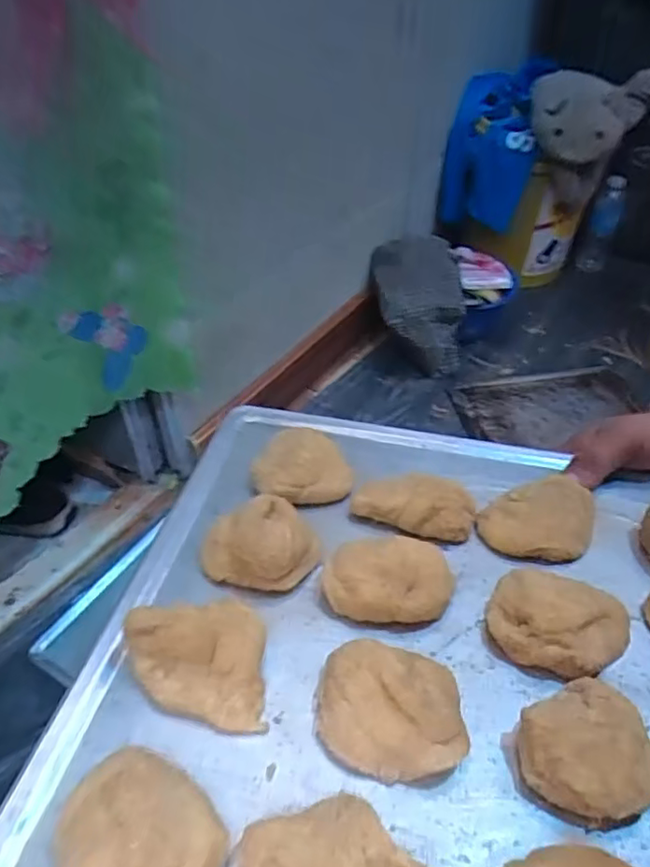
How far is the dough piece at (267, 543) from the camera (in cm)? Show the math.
Opposite edges: (200, 553), (321, 553)
True size ≈ 6.1 cm
Size in pixels = 321 − 200 = 121 px
Focal length ≈ 590 px
Distance from the camera = focal length × true size ÷ size in pixels = 590 × 6.1 ÷ 121 = 29.7 cm
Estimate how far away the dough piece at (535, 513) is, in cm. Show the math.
Opposite edges: (476, 516), (595, 516)
True size ≈ 6.6 cm
Size in pixels = 595 − 476 = 119 px
Distance from the camera = focal length × true size ÷ size in pixels = 590 × 6.6 ÷ 119 = 32.7 cm
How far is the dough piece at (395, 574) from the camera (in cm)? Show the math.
Opposite edges: (320, 582), (455, 582)
True size ≈ 6.5 cm
Size in pixels = 455 − 320 = 135 px
Distance from the camera = focal length × true size ÷ size in pixels = 590 × 6.5 ÷ 135 = 28.4 cm
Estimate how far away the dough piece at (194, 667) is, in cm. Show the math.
Opposite edges: (124, 641), (266, 641)
True size ≈ 5.9 cm
Size in pixels = 266 − 124 = 142 px
Distance from the camera = focal length × true size ÷ size in pixels = 590 × 5.9 ÷ 142 = 24.5 cm
